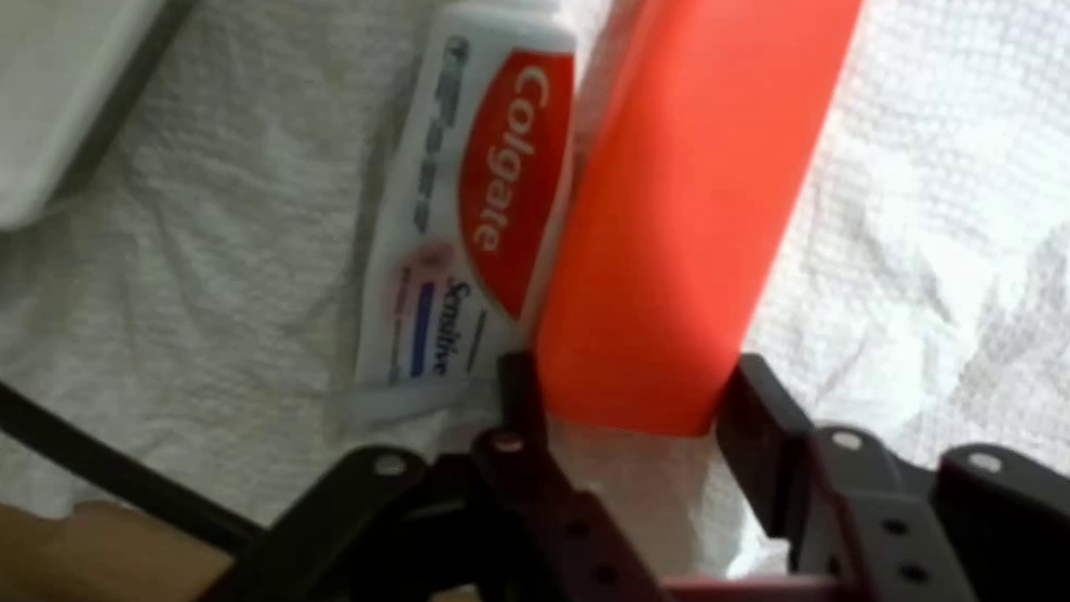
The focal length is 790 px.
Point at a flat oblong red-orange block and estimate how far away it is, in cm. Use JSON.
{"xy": [704, 177], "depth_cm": 14.3}
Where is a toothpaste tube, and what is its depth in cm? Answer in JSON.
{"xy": [470, 187], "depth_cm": 14.7}
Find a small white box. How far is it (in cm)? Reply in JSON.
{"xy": [23, 81], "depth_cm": 12.7}
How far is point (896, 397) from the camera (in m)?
0.18
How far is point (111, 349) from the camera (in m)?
0.17
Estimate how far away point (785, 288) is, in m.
0.17
